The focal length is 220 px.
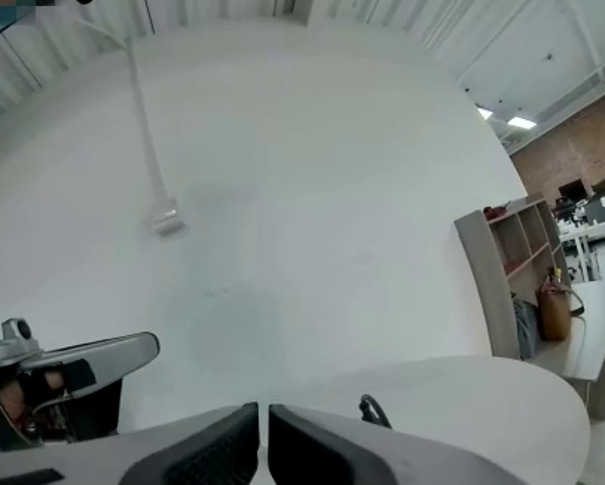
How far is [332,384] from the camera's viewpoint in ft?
1.951

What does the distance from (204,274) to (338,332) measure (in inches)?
17.42

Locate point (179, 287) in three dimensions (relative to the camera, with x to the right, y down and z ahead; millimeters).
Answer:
(-360, 125, 581)

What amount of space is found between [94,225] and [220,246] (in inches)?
18.23

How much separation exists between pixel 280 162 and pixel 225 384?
746 millimetres

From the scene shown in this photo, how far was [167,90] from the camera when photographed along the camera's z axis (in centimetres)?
81.5

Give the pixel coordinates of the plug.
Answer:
(373,411)

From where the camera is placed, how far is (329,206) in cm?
78.1

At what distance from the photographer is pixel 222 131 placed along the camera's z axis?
78.9cm

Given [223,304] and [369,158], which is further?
[369,158]

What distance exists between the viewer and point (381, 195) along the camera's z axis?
0.851m

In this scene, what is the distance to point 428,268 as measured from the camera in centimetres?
80.7

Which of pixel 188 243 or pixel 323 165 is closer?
pixel 188 243

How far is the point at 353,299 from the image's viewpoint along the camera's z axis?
2.279 feet

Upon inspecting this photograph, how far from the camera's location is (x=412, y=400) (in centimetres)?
63.9

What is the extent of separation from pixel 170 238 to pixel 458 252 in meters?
1.085

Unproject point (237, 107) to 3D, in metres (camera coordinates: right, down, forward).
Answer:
(-0.242, -0.554, 0.843)
